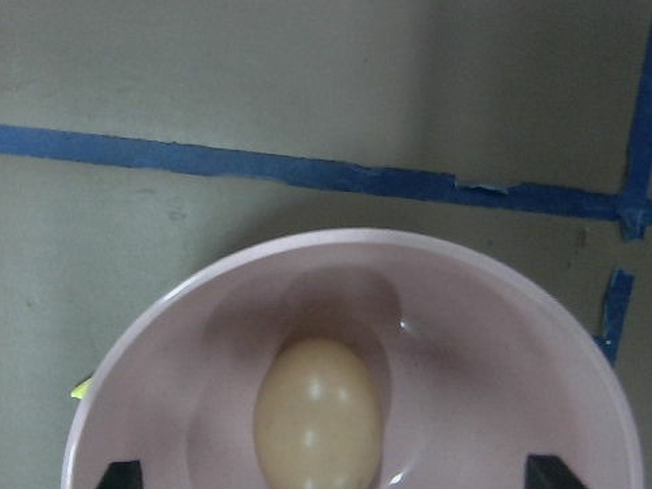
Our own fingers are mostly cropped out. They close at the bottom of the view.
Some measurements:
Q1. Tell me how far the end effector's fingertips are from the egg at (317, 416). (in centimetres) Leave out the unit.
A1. 3.4

